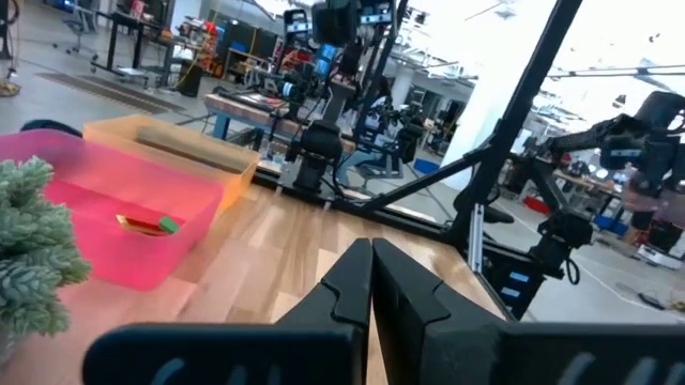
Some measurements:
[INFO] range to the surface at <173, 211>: 501 millimeters.
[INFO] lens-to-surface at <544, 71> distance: 668 millimeters.
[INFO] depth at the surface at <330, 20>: 567 millimeters.
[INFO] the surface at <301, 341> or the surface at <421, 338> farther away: The surface at <421, 338>.
